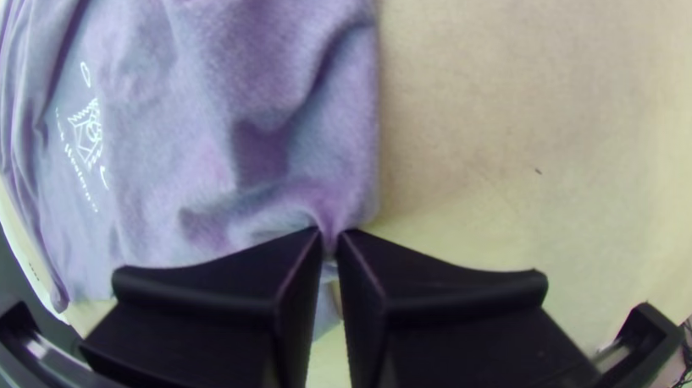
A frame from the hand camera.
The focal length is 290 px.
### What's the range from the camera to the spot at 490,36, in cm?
approx. 7.7 cm

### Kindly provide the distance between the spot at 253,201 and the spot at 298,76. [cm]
approx. 5.0 cm

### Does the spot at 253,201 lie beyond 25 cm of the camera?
no

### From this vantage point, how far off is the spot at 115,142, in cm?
approx. 10.9 cm

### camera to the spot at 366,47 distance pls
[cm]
approx. 8.3 cm

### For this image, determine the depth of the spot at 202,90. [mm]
approx. 84 mm

